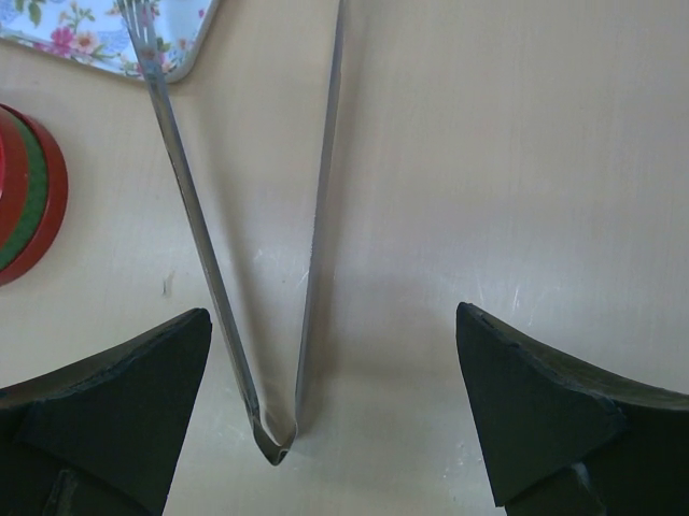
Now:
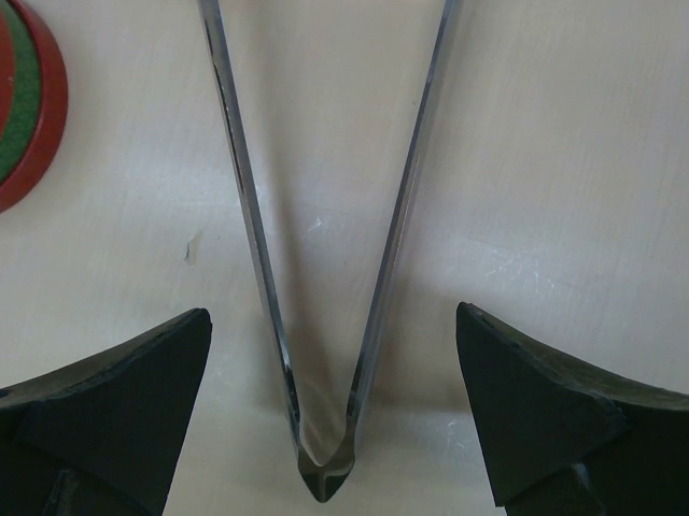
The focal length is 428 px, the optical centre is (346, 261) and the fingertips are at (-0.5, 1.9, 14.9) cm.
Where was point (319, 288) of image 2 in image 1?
[267, 303]
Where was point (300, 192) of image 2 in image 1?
[245, 231]
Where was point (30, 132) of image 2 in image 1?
[41, 212]
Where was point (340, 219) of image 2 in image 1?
[277, 248]
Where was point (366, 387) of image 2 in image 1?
[302, 362]
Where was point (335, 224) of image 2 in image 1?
[273, 252]
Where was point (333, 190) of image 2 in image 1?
[269, 227]
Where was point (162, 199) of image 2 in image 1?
[142, 251]
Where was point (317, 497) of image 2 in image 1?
[273, 463]
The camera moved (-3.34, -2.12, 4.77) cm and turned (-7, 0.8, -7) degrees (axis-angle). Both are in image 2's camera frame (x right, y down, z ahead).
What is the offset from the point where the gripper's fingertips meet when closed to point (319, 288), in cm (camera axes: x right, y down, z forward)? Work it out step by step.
In image 1: (267, 303)
Lens distortion: small
Without the rotation = (267, 303) rotated by (7, -0.8, 7) degrees = (260, 240)
Parallax in x = 260 − 319 = -59 px
Pixels from centre = 260 − 346 = -86 px
Depth = (focal length × move right − pixels from centre × move ahead) / parallax = (428 × (-3.34) − (-86) × 4.77) / (-59) = (-1429.52 − (-410.22)) / (-59) = -1019.3 / (-59) = 17.3 cm
Right of the camera = (x − centre x) × depth / focal length = (319 − 346) × 17.3 / 428 = -1.1 cm
Down from the camera = (y − centre y) × depth / focal length = (288 − 261) × 17.3 / 428 = 1.1 cm
From the fingertips = (right, down, depth) − fingertips = (-1.1, 1.1, 17.3) − (-0.5, 1.9, 14.9) = (-0.6, -0.8, 2.4) cm
Between the fingers? no
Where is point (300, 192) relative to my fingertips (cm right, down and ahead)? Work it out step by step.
In image 1: (245, 231)
Lens distortion: small
Without the rotation = (245, 231) rotated by (7, -0.8, 7) degrees = (245, 165)
Parallax in x = 245 − 300 = -55 px
Pixels from centre = 245 − 346 = -101 px
Depth = (focal length × move right − pixels from centre × move ahead) / parallax = (428 × (-3.34) − (-101) × 4.77) / (-55) = (-1429.52 − (-481.77)) / (-55) = -947.75 / (-55) = 17.2 cm
Right of the camera = (x − centre x) × depth / focal length = (300 − 346) × 17.2 / 428 = -1.8 cm
Down from the camera = (y − centre y) × depth / focal length = (192 − 261) × 17.2 / 428 = -2.8 cm
From the fingertips = (right, down, depth) − fingertips = (-1.8, -2.8, 17.2) − (-0.5, 1.9, 14.9) = (-1.3, -4.7, 2.3) cm
Between the fingers? no
